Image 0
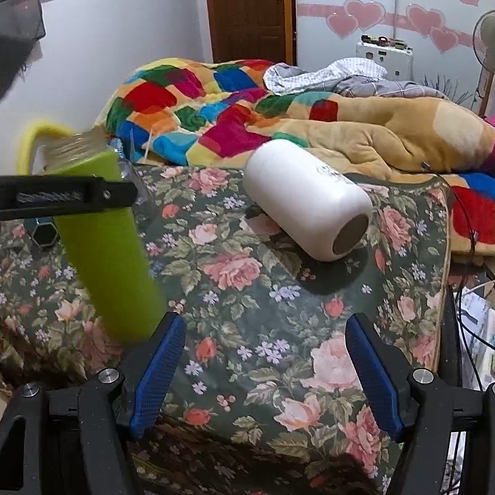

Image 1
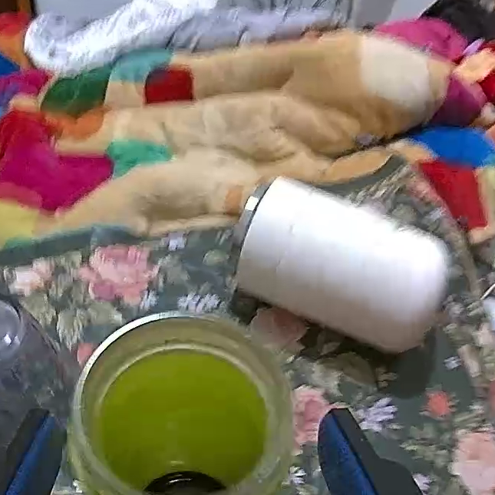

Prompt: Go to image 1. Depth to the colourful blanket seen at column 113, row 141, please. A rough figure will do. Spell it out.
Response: sixty-four centimetres

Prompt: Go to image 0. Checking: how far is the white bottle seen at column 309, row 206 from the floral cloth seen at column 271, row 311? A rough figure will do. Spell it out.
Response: ten centimetres

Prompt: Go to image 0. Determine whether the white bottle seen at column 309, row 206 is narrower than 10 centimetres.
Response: yes

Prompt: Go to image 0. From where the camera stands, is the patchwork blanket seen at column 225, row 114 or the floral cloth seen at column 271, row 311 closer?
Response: the floral cloth

